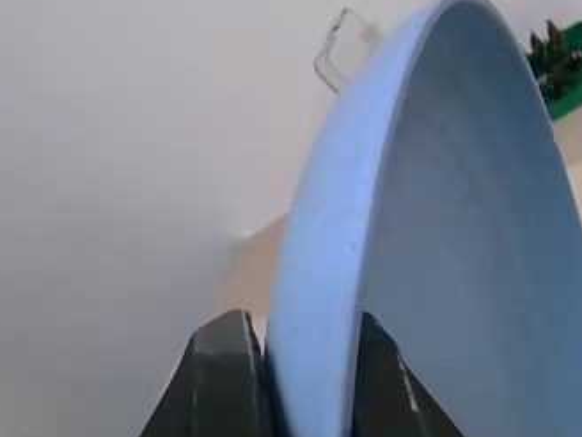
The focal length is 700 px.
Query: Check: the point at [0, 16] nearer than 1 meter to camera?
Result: Yep.
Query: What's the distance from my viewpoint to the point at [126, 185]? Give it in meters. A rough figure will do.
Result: 0.89 meters.
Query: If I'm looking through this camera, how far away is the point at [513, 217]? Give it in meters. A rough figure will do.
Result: 0.19 meters.
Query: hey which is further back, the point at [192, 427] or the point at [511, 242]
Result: The point at [511, 242].
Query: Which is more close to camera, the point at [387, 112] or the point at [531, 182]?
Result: The point at [387, 112].
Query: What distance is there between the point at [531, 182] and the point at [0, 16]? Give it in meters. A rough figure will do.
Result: 0.73 meters.
